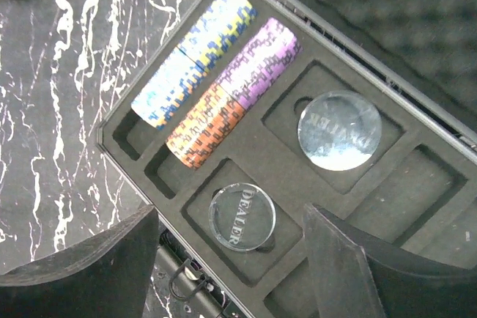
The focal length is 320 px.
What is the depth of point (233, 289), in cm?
26.4
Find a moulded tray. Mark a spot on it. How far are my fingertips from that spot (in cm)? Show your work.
Where the fingertips would meet: at (230, 209), depth ≈ 14.9 cm
Moulded tray: at (418, 196), depth ≈ 24.6 cm
Ahead = object depth - fingertip depth = 24.6 - 14.9 = 9.7 cm
Right of the fingertips ≈ 14.5 cm
Down from the fingertips ≈ 0.3 cm
Straight-line distance = √(ahead² + right² + down²) = √(9.7² + 14.5² + 0.3²) = 17.4 cm
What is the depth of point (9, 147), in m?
0.42
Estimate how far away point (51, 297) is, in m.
0.06
